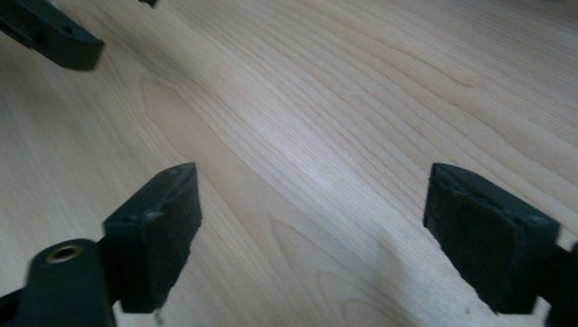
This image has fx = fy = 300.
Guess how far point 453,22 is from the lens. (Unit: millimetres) That's 185 millimetres.
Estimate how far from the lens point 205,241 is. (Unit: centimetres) 13.9 centimetres or so.
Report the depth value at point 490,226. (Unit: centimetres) The depth is 6.6 centimetres.
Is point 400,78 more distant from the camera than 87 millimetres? Yes
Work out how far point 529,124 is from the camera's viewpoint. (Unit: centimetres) Roughly 14.9 centimetres from the viewpoint.
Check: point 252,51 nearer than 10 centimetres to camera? No
